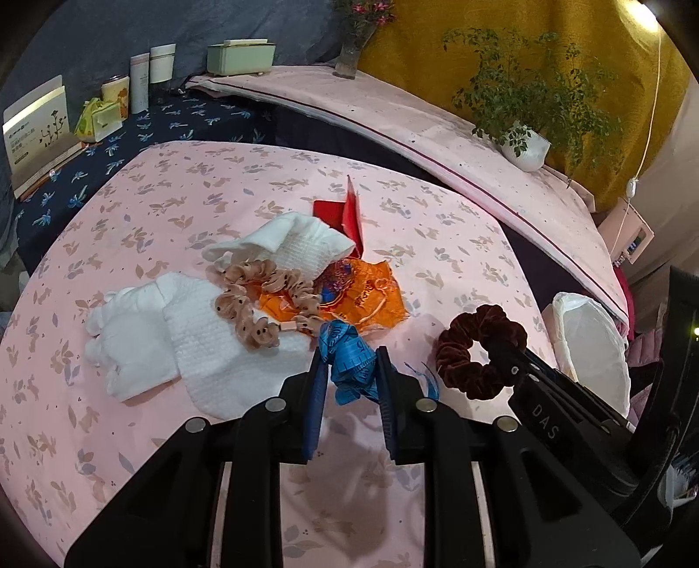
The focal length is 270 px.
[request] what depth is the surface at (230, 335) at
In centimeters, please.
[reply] about 15.9cm
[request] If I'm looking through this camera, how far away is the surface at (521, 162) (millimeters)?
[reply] about 644mm
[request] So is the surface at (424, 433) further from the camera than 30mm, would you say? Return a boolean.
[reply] true
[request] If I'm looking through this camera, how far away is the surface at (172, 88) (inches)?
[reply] about 21.5in
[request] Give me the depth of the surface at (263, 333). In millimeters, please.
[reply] about 157mm
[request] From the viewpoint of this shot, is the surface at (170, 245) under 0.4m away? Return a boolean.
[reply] true
